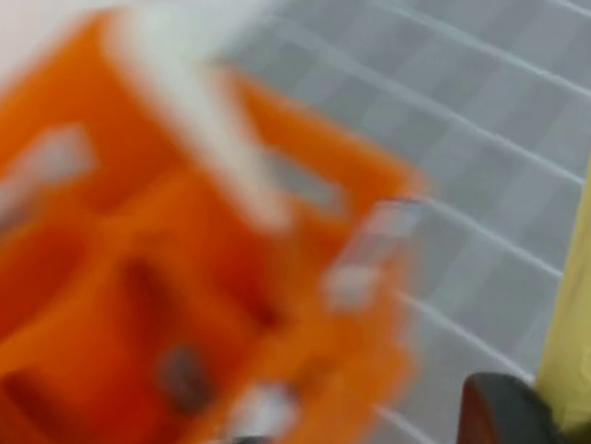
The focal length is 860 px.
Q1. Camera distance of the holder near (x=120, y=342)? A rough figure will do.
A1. 34 cm

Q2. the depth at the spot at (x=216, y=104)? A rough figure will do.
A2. 33 cm

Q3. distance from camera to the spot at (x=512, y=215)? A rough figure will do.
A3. 41 cm

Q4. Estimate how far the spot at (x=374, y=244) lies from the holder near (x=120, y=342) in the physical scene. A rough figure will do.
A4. 12 cm

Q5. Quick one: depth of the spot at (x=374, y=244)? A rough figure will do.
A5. 28 cm

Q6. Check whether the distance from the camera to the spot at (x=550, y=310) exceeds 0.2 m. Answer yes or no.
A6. yes

